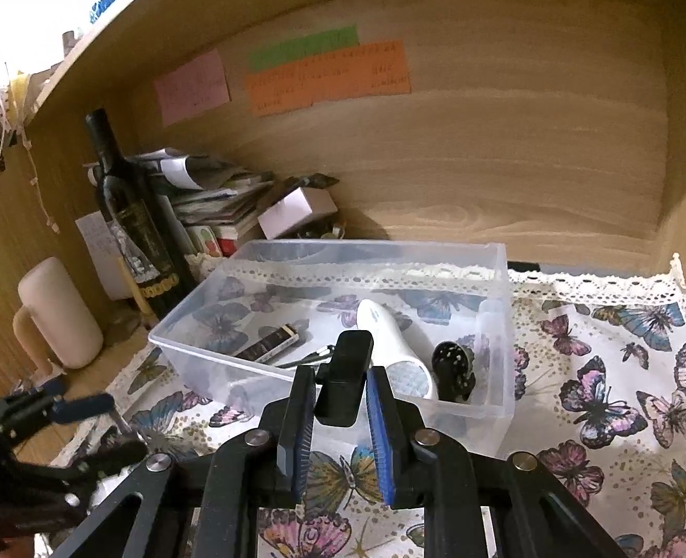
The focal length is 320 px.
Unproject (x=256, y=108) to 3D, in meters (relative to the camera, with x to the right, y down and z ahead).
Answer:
(-0.113, -0.227, 0.372)

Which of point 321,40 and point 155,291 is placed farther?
point 155,291

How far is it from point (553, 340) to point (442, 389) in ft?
0.392

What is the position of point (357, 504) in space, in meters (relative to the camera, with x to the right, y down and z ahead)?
(0.010, 0.137, 0.160)

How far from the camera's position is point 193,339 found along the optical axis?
0.268m

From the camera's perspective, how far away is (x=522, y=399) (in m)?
0.196

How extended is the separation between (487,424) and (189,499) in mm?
129

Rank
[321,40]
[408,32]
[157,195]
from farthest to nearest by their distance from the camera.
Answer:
[157,195]
[321,40]
[408,32]

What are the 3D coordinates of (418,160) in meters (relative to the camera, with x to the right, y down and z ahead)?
(0.086, -0.138, 0.346)

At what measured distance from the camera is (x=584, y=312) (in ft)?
0.809

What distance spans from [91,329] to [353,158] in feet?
1.398

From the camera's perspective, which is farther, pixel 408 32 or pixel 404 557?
pixel 408 32

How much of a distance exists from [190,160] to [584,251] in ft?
1.588

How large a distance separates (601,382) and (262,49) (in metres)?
0.496

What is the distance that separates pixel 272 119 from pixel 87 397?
372mm

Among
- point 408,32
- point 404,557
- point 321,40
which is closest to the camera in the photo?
point 404,557

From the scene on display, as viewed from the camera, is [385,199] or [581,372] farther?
[385,199]

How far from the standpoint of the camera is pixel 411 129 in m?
0.328

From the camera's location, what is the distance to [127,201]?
29.5 cm

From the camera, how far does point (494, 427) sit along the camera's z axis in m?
0.129

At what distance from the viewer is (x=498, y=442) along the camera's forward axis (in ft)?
0.444

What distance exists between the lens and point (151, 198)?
32.0 cm

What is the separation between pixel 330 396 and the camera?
0.375 feet
